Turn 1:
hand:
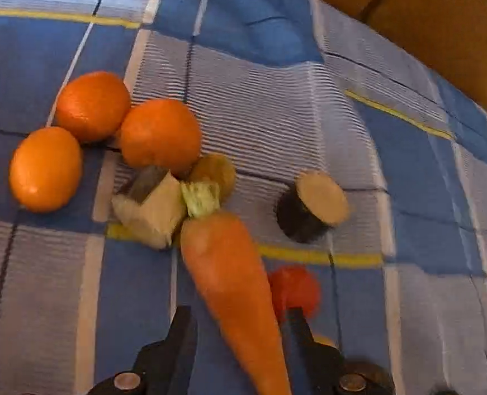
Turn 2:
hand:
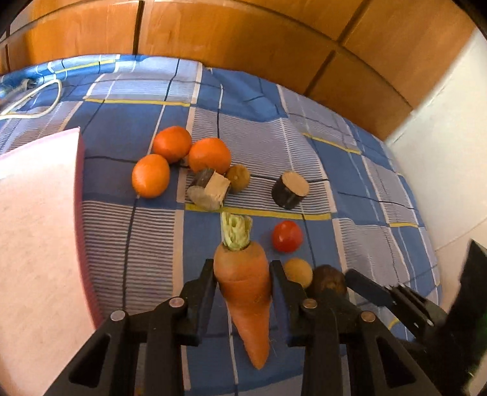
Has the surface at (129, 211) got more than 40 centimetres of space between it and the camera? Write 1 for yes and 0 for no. 0
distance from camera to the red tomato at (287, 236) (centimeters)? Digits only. 16.9
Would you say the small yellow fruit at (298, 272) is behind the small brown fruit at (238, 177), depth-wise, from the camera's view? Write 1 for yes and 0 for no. 0
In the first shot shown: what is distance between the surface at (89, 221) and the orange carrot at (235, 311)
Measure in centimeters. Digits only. 8.0
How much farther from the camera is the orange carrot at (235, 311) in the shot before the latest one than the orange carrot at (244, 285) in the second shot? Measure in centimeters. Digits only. 4.2
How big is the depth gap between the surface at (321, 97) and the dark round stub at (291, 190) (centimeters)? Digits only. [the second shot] 23.2
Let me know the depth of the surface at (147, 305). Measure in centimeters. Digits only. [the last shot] 11.5
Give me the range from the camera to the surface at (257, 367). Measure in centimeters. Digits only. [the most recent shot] 10.7
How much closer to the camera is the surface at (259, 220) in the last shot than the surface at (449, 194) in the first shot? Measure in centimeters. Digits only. 10.1
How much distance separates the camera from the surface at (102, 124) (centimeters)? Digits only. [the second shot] 18.5
